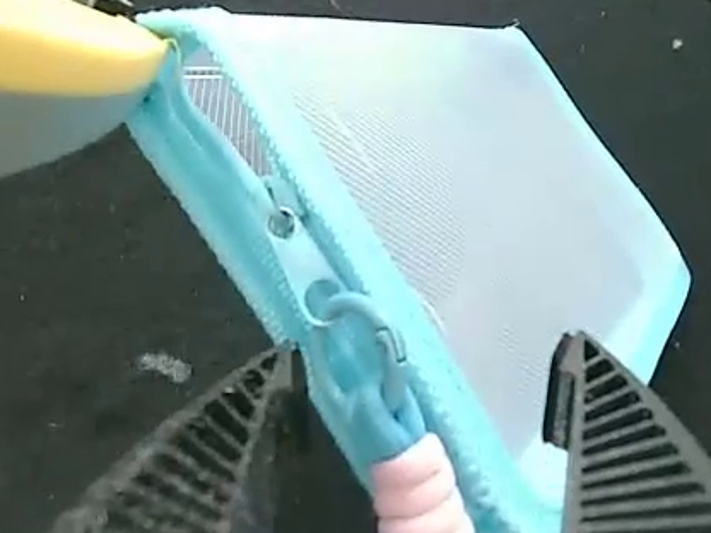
The camera sees point 9,450 at a depth of 8.8 inches.
From where the picture was taken, point 407,424 is about 5.6 inches away.
Point 554,33 lies at a distance from point 585,7 of about 1.2 inches.
Along the camera's viewing axis, point 585,7 is 15.3 inches out.
A string stretched from point 9,450 to point 139,221 would measure 3.5 inches.
Point 554,33 has a depth from the camera of 14.7 inches.
